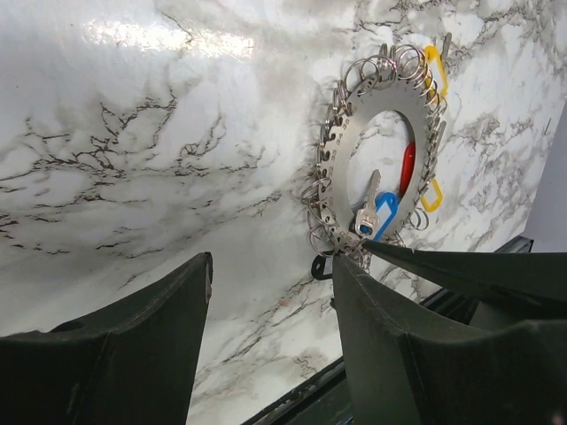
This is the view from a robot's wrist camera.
Direction to move the gripper sideways, toward the blue tag at <386, 203>: right.
Of the two objects the yellow tag at <430, 207> and the silver key at <367, 221>, the farther one from the fingertips is the yellow tag.
